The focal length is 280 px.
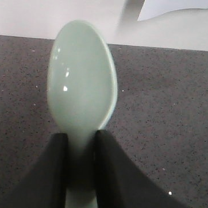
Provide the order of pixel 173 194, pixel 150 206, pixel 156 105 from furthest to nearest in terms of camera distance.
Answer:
pixel 156 105 > pixel 173 194 > pixel 150 206

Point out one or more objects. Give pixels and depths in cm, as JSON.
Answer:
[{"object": "spoon", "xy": [81, 84], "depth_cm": 13.0}]

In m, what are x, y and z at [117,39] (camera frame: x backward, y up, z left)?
(-0.566, 0.129, -0.028)

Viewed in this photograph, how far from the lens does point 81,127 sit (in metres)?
0.117

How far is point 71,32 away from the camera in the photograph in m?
0.147

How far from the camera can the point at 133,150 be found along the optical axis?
426mm

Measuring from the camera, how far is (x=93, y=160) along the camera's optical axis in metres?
0.111

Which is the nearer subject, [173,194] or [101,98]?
[101,98]

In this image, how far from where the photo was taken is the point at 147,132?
1.481ft

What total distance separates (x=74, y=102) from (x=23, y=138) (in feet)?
0.991

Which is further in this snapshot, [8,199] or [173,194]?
[173,194]

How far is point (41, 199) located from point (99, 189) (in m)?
0.036

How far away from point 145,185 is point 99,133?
39mm

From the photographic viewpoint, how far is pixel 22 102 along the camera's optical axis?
0.445 meters

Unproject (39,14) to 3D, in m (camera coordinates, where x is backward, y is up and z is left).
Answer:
(-0.487, 0.160, 0.115)

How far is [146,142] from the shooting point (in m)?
0.440

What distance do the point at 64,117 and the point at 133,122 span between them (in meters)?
0.342

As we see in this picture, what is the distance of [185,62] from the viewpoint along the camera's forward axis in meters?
0.561
